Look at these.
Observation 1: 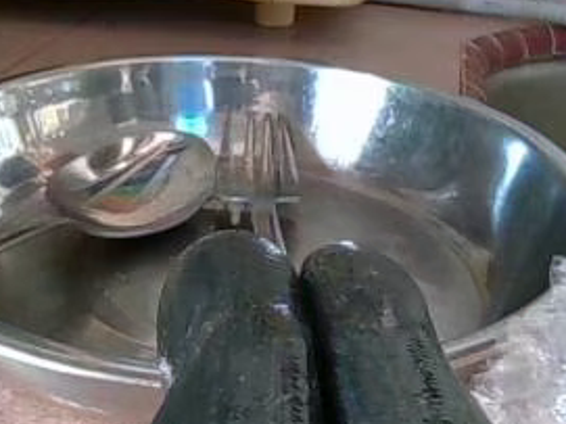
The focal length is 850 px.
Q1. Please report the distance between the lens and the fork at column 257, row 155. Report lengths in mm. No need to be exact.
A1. 240 millimeters

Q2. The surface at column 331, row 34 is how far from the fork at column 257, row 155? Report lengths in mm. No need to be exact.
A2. 177 millimeters

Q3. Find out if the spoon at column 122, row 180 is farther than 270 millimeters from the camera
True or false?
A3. false

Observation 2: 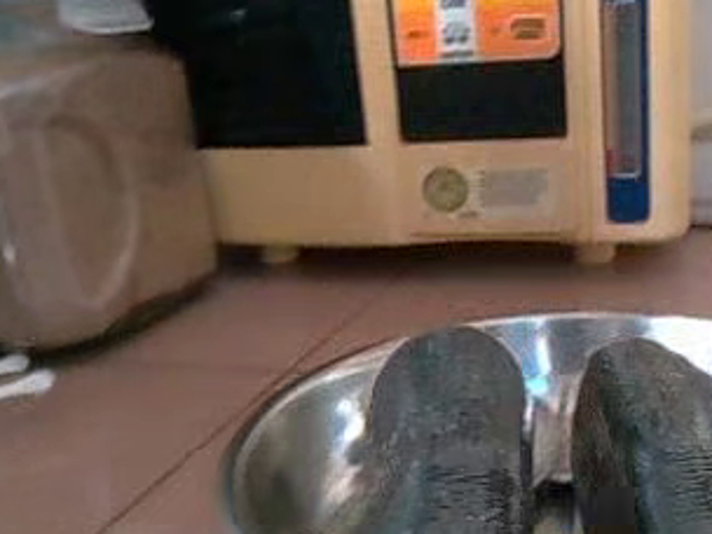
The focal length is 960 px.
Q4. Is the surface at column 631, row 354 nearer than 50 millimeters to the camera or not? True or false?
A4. false

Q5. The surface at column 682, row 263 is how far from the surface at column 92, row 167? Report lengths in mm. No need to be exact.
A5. 251 millimeters

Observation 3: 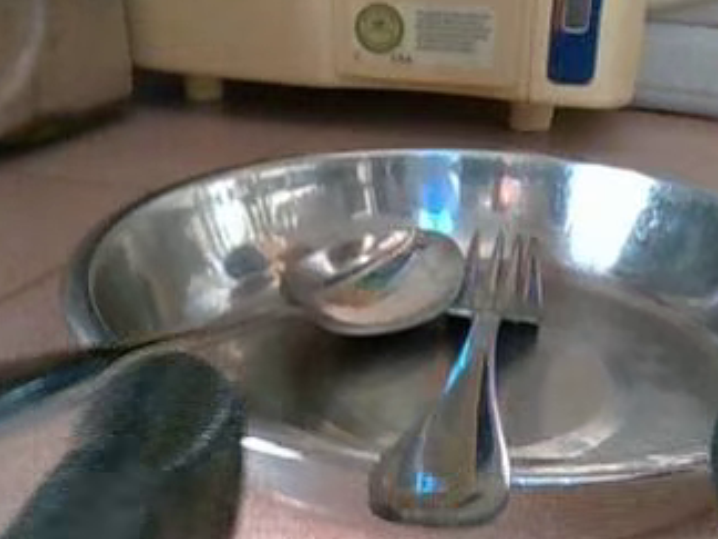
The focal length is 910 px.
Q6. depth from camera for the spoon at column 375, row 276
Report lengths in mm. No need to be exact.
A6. 223 millimeters

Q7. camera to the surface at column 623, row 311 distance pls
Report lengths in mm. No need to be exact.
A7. 228 millimeters

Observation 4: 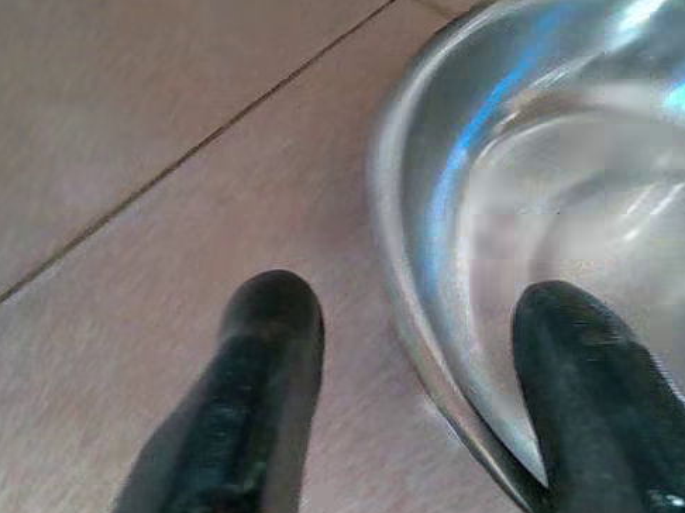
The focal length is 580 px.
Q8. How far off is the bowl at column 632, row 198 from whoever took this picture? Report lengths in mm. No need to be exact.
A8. 165 millimeters

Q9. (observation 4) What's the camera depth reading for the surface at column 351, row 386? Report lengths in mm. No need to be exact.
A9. 125 millimeters

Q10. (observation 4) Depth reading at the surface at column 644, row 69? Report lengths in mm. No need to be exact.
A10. 173 millimeters

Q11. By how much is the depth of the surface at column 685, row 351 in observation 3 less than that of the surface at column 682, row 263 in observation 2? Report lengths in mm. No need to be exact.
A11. 208 millimeters

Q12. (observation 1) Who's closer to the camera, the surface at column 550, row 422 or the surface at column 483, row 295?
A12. the surface at column 550, row 422

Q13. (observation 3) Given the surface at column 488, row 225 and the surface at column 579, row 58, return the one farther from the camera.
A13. the surface at column 579, row 58

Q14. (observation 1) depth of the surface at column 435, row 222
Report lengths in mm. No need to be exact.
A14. 229 millimeters

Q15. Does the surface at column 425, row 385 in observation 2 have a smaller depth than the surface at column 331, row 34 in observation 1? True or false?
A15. true

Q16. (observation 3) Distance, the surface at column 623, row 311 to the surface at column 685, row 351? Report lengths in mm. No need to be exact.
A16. 24 millimeters

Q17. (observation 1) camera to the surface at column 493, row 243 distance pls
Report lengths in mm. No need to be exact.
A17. 212 millimeters

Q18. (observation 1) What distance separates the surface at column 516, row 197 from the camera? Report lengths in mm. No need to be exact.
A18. 211 millimeters

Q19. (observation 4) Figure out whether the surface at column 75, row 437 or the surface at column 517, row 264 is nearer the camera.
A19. the surface at column 75, row 437

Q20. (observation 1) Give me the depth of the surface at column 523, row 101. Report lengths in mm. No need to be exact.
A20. 429 millimeters

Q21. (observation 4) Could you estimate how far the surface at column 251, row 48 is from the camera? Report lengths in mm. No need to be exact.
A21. 190 millimeters

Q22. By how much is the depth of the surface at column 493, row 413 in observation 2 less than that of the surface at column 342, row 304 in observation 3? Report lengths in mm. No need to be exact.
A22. 133 millimeters

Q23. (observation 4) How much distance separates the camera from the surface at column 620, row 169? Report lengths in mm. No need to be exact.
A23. 168 millimeters

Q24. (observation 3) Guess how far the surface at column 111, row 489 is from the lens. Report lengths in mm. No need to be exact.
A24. 74 millimeters

